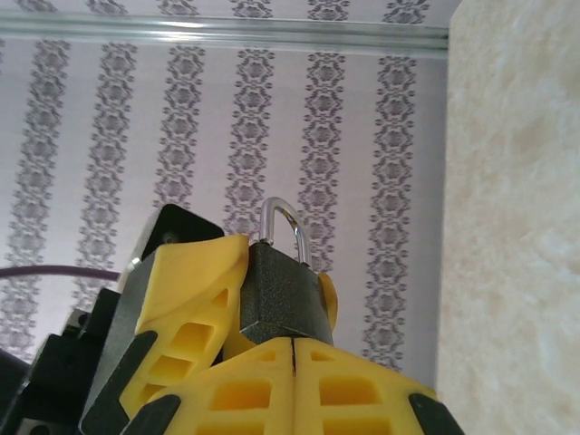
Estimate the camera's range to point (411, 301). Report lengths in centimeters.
63.2
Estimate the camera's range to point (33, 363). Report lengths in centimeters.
12.6
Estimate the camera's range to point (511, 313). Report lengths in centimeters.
36.3
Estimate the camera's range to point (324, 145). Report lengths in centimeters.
66.5
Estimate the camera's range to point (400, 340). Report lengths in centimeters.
62.7
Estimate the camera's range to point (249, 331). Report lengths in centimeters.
9.7
